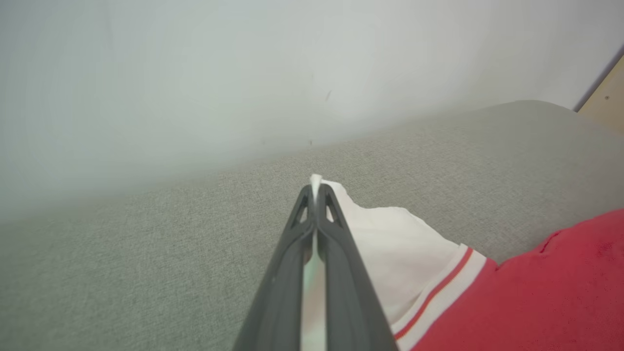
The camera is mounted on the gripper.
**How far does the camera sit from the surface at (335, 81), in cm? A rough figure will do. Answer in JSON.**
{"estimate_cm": 38}

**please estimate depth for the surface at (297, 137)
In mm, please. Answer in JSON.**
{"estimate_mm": 423}

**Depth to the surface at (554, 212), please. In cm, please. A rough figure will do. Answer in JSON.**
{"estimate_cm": 25}

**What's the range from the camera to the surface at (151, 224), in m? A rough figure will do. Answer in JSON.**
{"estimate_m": 0.20}

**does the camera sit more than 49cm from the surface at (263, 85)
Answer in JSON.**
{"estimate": false}

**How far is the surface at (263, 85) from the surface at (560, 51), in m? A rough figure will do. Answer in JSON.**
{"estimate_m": 0.82}

